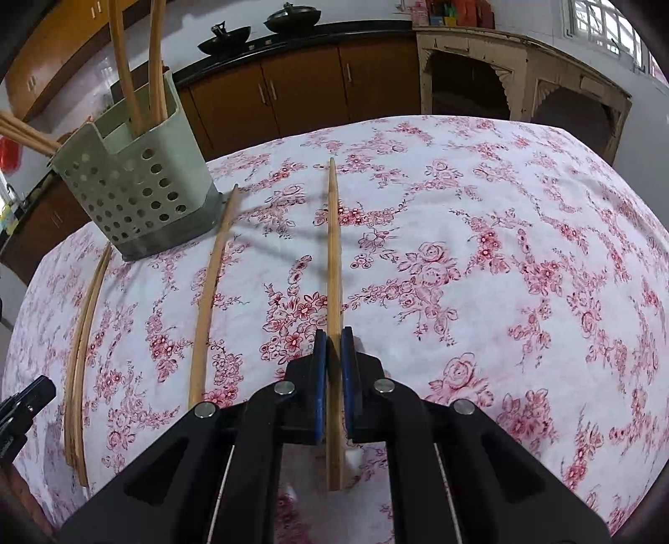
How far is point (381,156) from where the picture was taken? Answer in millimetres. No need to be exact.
roughly 248 millimeters
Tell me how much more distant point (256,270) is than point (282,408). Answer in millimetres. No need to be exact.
roughly 101 millimeters
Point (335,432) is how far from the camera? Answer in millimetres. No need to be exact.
roughly 101 millimeters
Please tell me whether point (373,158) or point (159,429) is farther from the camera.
point (373,158)
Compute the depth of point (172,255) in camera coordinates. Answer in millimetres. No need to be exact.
roughly 202 millimeters
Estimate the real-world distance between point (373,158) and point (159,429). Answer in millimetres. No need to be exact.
roughly 293 millimeters
